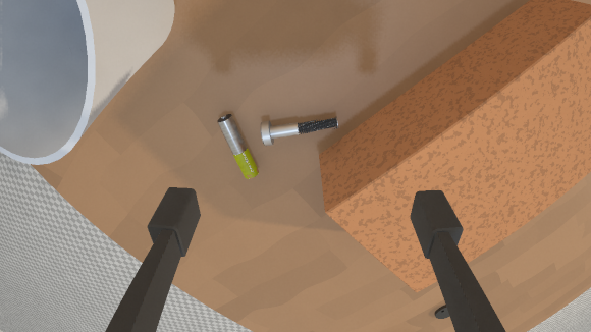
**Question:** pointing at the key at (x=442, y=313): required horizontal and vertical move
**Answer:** right: 0.145 m, down: 0.259 m

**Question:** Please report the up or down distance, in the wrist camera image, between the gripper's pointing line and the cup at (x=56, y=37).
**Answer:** up: 0.055 m

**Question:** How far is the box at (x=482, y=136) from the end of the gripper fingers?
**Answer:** approx. 0.100 m

